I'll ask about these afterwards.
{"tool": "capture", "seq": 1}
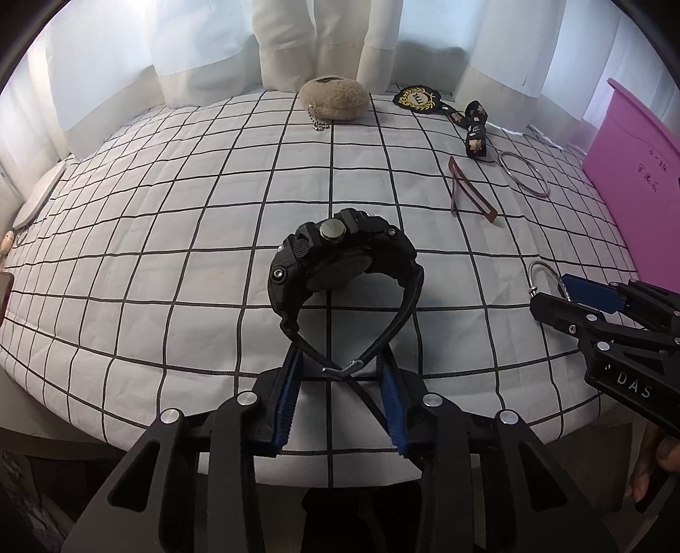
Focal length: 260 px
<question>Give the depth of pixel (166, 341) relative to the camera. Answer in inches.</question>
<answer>~4.9 inches.</answer>
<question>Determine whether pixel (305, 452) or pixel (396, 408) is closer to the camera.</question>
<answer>Pixel (396, 408).</answer>
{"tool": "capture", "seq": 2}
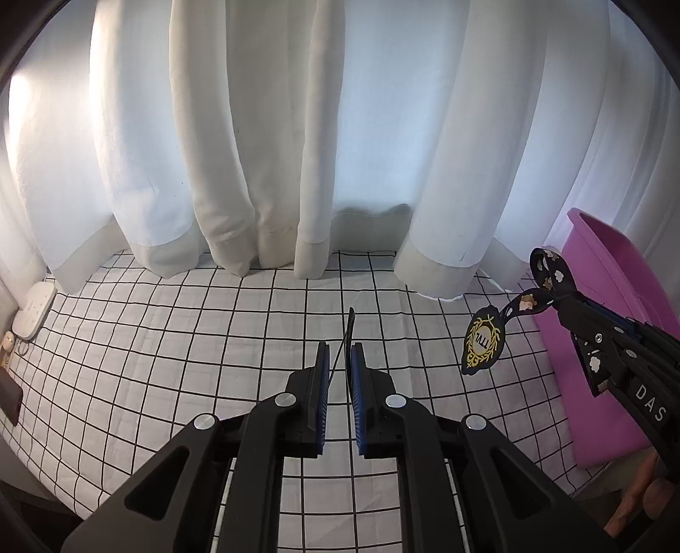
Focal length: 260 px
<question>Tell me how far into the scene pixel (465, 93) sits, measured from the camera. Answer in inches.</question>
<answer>~7.0 inches.</answer>
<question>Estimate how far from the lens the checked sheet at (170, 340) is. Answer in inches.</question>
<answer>~10.9 inches.</answer>
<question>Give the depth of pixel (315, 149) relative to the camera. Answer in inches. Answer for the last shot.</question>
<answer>~8.9 inches.</answer>
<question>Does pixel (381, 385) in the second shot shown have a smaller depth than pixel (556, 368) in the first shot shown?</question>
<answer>Yes.</answer>
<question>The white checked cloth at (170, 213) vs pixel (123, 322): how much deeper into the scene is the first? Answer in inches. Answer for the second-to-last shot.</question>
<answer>~1.7 inches.</answer>
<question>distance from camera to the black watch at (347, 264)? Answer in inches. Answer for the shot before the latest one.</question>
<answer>~4.2 inches.</answer>
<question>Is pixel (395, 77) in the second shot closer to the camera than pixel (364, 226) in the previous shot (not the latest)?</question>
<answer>No.</answer>
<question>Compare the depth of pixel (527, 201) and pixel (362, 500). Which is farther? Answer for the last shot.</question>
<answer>Pixel (527, 201).</answer>
